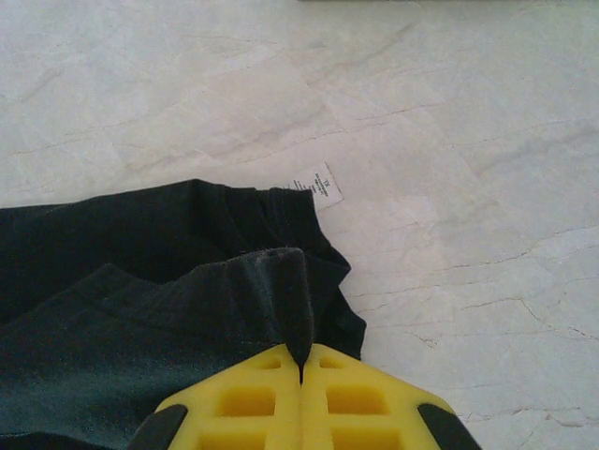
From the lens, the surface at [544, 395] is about 8.7 inches away.
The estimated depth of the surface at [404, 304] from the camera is 9.4 inches.
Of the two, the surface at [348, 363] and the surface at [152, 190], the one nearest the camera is the surface at [348, 363].
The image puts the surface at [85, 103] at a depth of 11.3 inches.
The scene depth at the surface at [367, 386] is 2.8 inches.
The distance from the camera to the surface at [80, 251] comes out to 9.7 inches.
